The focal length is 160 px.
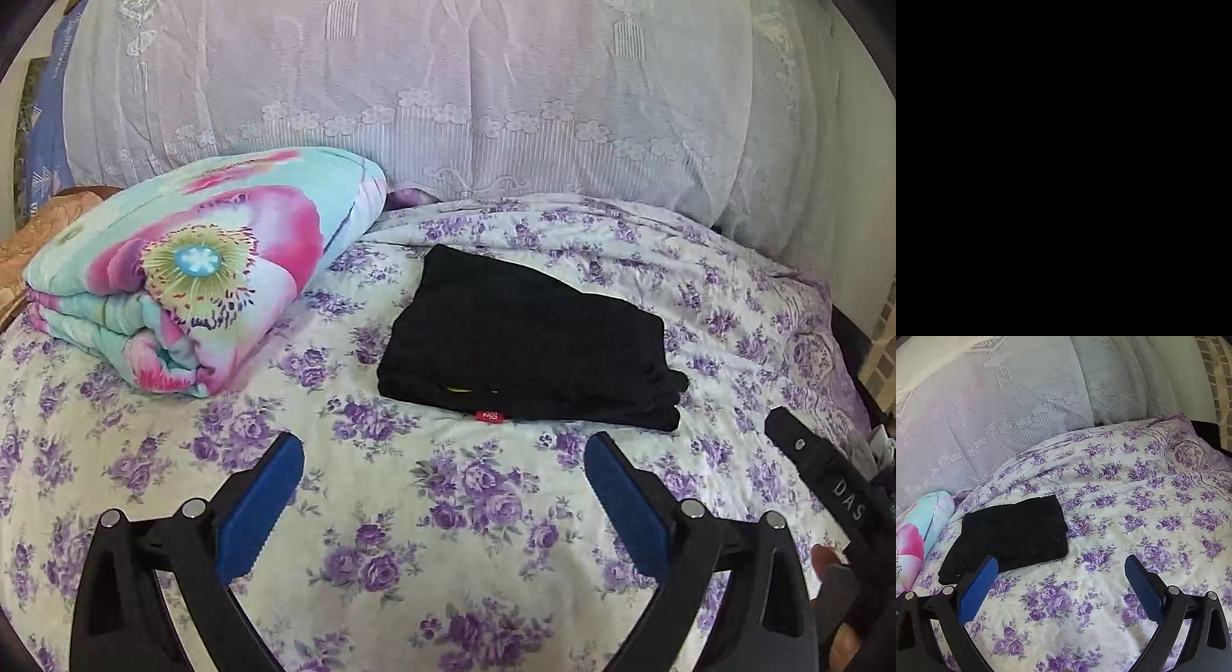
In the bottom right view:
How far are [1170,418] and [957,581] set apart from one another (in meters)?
0.85

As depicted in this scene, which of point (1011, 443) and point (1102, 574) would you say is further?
point (1011, 443)

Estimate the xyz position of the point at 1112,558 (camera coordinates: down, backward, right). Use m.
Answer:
(0.081, -0.220, 0.073)

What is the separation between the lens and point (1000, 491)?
1.409 feet

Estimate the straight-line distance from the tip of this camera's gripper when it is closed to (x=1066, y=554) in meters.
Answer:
0.13

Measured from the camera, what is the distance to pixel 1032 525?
294mm

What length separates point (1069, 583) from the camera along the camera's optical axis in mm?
199

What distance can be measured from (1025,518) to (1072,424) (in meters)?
0.34

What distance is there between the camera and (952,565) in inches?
9.86

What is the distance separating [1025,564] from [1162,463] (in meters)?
0.43

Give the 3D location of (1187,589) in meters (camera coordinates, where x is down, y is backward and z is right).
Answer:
(0.104, -0.131, 0.156)

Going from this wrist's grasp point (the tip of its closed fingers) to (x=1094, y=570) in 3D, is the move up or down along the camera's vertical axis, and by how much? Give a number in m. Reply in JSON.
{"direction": "down", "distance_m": 0.051}

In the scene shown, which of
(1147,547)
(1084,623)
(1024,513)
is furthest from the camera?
(1024,513)

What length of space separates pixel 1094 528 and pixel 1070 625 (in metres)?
0.18

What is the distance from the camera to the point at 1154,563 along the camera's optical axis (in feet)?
0.62

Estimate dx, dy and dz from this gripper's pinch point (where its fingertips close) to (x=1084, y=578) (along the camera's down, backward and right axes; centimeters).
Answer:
(5.9, -7.4, 2.9)

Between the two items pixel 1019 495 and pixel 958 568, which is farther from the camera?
pixel 1019 495

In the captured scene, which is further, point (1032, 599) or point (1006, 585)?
point (1006, 585)

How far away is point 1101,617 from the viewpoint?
144 mm

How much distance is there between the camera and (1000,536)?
0.946 ft

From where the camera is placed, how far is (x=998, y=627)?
0.15 metres

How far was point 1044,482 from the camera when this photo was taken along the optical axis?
42.6 cm

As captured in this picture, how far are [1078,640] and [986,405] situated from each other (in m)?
0.61

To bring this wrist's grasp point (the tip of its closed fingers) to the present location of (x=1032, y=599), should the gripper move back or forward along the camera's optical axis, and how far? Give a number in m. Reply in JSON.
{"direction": "forward", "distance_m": 0.059}

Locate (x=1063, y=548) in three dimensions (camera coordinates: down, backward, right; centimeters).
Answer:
(7.3, -25.6, -0.1)

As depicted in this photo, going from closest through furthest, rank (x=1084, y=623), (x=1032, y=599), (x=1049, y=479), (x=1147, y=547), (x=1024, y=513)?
(x=1084, y=623), (x=1032, y=599), (x=1147, y=547), (x=1024, y=513), (x=1049, y=479)

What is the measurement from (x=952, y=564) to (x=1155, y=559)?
37.3 cm
